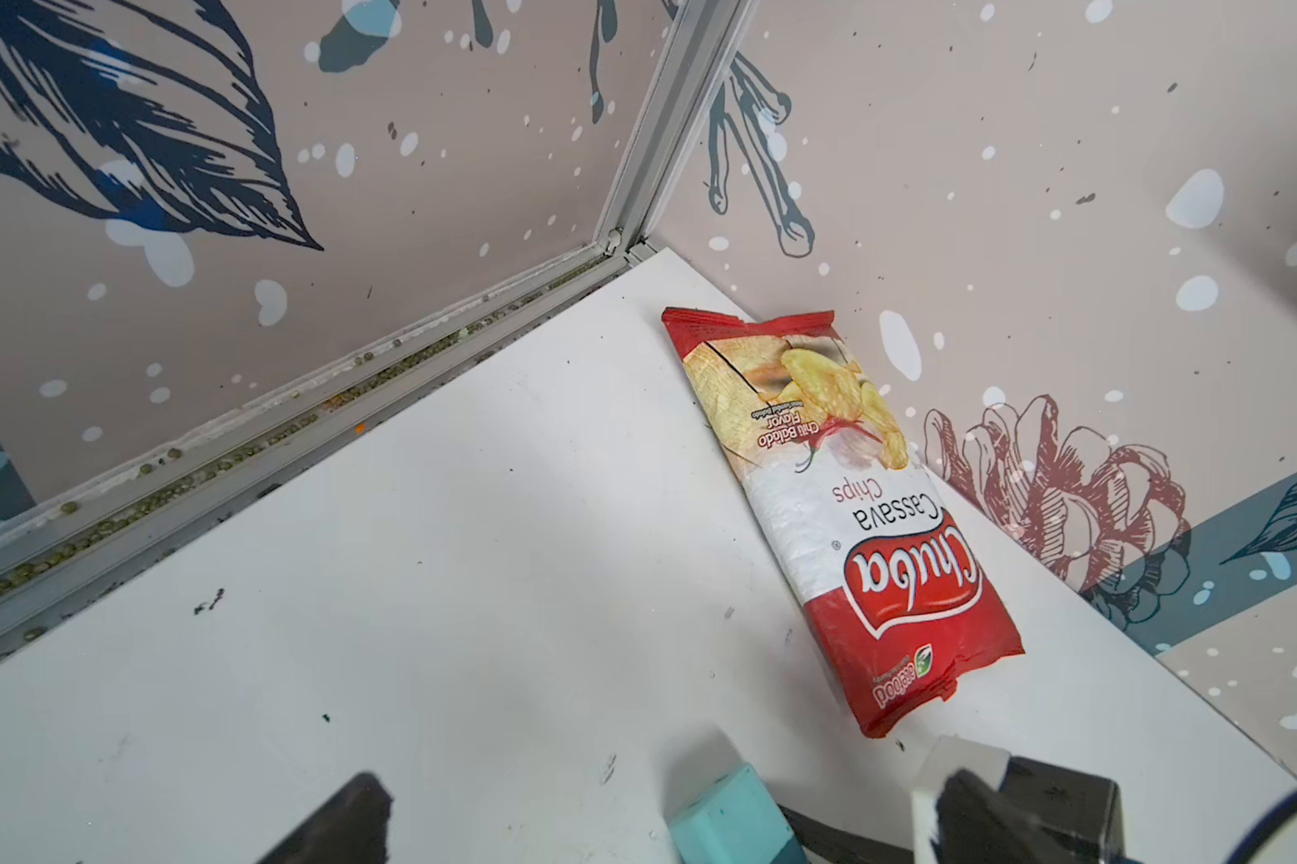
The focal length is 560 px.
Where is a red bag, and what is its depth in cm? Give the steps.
Position in the image: (841, 509)
Edges: (760, 324), (948, 698)
Size in the image = √((948 - 760)² + (698 - 324)²) = 419 px
Physical size ≈ 26.4 cm
Distance = focal length × physical size / size in the image = 560 × 26.4 / 419 = 35.3 cm
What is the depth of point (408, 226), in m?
0.331
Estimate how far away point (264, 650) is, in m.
0.214
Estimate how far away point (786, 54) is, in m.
0.439
